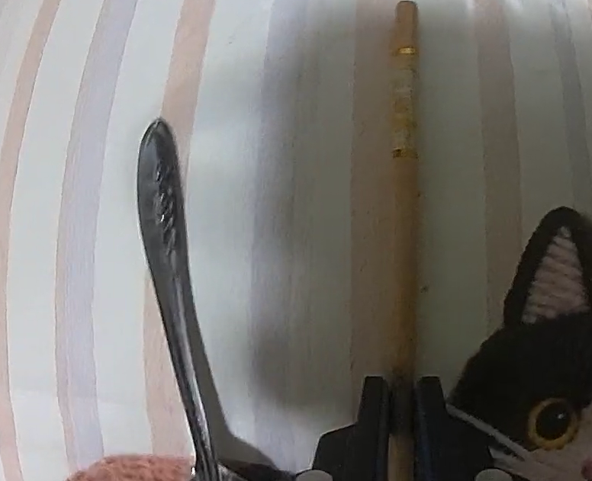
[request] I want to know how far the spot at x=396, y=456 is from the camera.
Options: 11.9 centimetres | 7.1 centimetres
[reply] 11.9 centimetres
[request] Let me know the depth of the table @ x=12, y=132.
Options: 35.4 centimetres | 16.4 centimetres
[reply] 16.4 centimetres
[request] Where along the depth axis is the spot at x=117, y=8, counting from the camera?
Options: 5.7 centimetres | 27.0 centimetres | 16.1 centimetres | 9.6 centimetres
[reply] 16.1 centimetres
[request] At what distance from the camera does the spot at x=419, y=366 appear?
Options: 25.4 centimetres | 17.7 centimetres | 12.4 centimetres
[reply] 12.4 centimetres
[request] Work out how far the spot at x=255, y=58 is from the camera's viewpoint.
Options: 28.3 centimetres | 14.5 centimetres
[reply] 14.5 centimetres
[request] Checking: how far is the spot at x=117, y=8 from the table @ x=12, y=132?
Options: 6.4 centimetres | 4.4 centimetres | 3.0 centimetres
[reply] 6.4 centimetres
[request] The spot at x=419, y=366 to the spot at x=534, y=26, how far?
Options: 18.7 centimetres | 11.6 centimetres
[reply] 11.6 centimetres
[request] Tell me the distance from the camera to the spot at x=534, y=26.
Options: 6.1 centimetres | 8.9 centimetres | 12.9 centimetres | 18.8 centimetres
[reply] 12.9 centimetres
